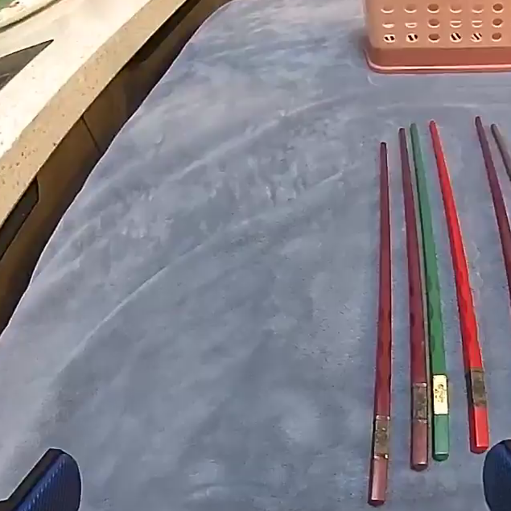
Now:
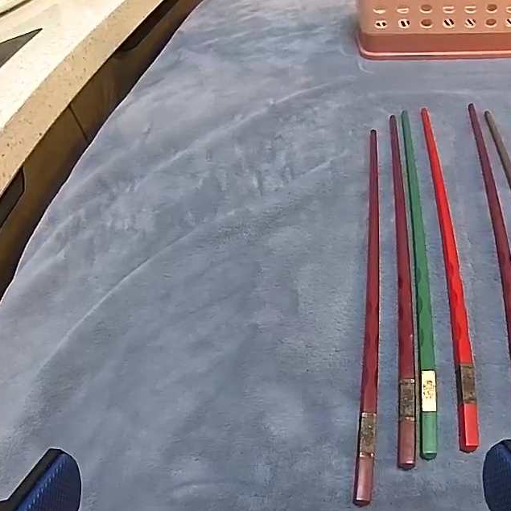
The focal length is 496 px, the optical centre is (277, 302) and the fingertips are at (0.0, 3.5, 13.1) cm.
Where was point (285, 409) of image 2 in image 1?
[300, 414]
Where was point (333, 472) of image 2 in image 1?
[347, 474]
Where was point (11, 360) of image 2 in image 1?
[27, 365]
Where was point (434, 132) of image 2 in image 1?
[442, 144]
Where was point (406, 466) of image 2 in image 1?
[419, 467]
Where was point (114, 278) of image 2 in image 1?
[130, 285]
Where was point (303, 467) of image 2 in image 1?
[318, 469]
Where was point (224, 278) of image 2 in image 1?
[238, 285]
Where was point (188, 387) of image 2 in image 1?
[202, 392]
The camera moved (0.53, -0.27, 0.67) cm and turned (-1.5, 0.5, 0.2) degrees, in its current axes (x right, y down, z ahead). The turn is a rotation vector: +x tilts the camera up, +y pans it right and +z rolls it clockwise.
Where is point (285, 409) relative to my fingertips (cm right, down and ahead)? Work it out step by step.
Same point in image 1: (300, 414)
Lens distortion: small
Corrected for the turn = (300, 414) rotated by (1.5, -0.5, -0.2) degrees = (296, 400)
Shift in x = 296 − 285 = 11 px
Pixels from centre = 296 − 277 = 19 px
Depth = (focal length × move right − pixels from centre × move ahead) ÷ shift = (496 × 0.53 − 19 × 0.67) ÷ 11 = (262.88 − 12.73) ÷ 11 = 250.15 ÷ 11 = 22.7 cm
Right of the camera = (x − centre x) × depth ÷ focal length = (285 − 277) × 22.7 ÷ 496 = 0.4 cm
Down from the camera = (y − centre y) × depth ÷ focal length = (409 − 302) × 22.7 ÷ 496 = 4.9 cm
From the fingertips = (right, down, depth) − fingertips = (0.4, 4.9, 22.7) − (0.0, 3.5, 13.1) = (0.4, 1.4, 9.6) cm
Would closing now pinch that exact spot? no
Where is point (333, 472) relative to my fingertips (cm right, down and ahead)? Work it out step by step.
Same point in image 1: (347, 474)
Lens distortion: too large to triangulate
Depth ≈ 20.1 cm
Right of the camera ≈ 2.4 cm
Down from the camera ≈ 7.2 cm
From the fingertips = (right, down, depth) − fingertips = (2.4, 7.2, 20.1) − (0.0, 3.5, 13.1) = (2.4, 3.7, 7.0) cm
Would closing now pinch that exact spot? no
